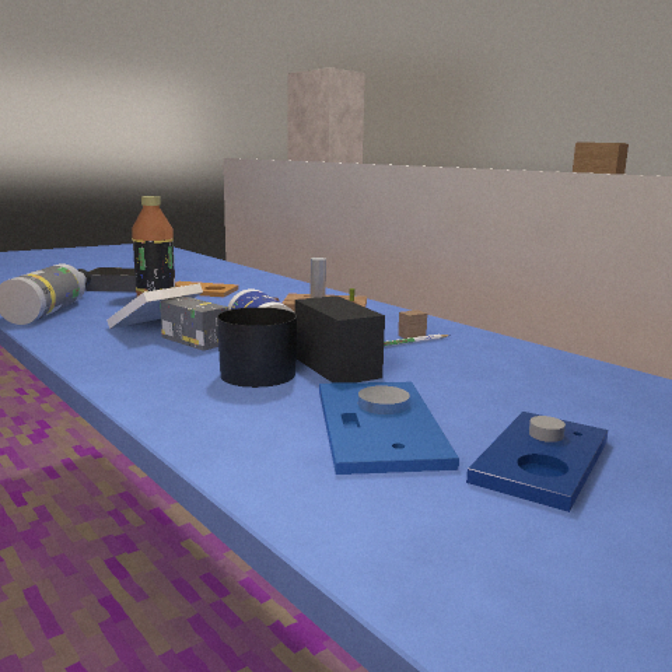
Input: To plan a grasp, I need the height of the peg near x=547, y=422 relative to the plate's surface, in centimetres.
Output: 1.2 centimetres
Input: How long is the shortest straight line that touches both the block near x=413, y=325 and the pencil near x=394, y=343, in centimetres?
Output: 1.3 centimetres
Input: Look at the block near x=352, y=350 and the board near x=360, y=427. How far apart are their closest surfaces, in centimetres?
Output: 2.0 centimetres
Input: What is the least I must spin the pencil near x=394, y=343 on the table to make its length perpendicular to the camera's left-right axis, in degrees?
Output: 62 degrees
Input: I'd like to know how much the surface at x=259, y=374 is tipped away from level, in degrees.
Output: 88 degrees
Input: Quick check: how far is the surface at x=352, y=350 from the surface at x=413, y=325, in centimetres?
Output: 20.8 centimetres
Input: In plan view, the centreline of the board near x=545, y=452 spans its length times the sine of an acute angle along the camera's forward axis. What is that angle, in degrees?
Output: 57 degrees
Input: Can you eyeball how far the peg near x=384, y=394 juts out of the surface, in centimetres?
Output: 1.0 centimetres
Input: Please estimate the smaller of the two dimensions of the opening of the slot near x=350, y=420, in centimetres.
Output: 1.5 centimetres
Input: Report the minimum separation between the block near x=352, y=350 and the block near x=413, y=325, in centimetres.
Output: 11.7 centimetres
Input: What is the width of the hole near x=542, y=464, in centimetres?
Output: 3.9 centimetres
